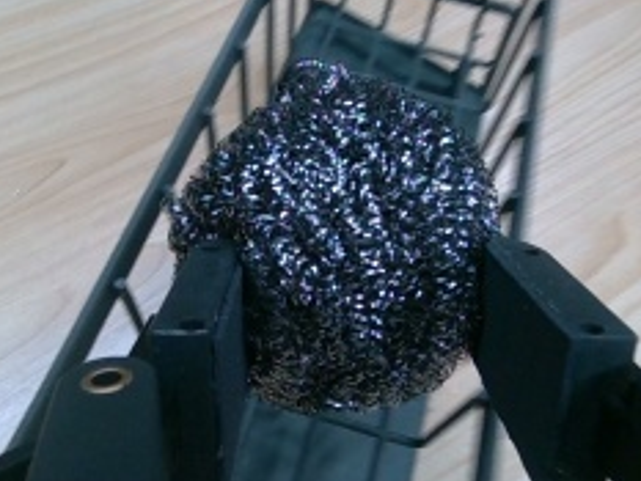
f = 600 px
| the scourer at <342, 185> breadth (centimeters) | 5 |
